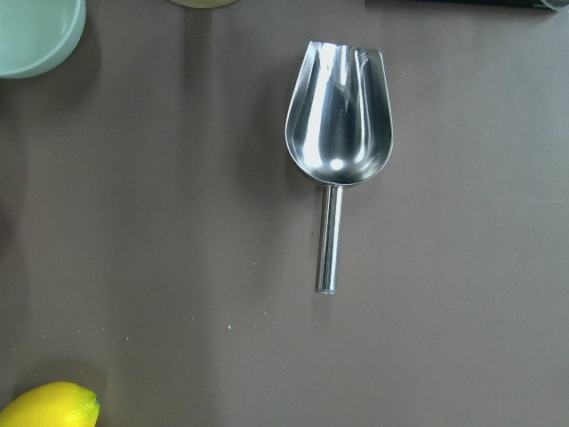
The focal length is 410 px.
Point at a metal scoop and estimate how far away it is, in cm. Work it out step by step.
Position in the image: (338, 124)
Endpoints: (315, 288), (352, 47)
Span in the image = √((352 - 315)² + (288 - 47)²) = 244 px
Real span ≈ 22.8 cm
Distance = focal length · real span / span in the image = 410 · 22.8 / 244 = 38.3 cm
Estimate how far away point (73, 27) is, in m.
0.332
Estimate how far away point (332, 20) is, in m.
0.403
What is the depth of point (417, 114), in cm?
40.6
